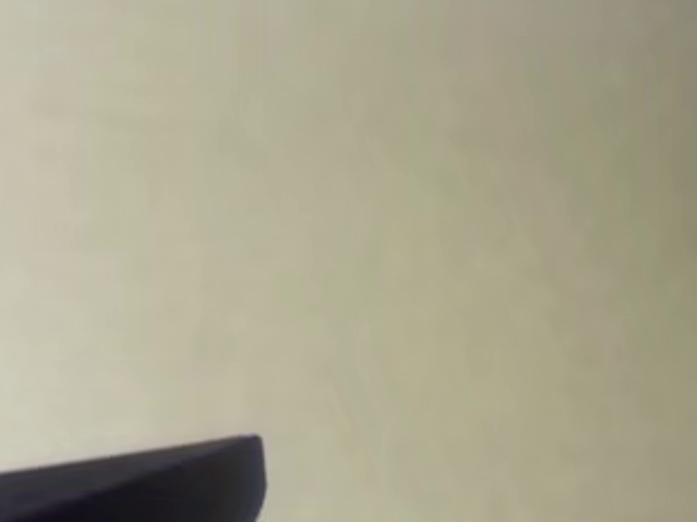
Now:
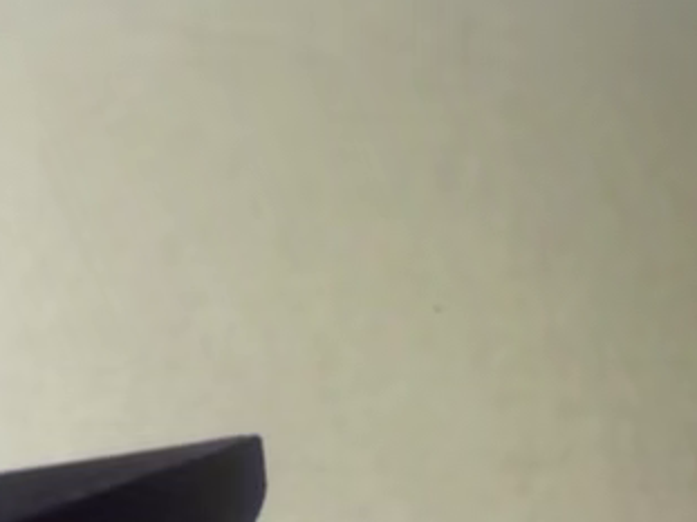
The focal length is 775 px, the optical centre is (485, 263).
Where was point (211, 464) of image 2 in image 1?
on the gripper
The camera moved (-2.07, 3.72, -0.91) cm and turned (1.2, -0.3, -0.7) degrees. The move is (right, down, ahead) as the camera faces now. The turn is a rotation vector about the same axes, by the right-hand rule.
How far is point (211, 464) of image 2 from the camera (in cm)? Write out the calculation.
In image 1: it moves with the camera, so can't triangulate
Depth ≈ 8.9 cm
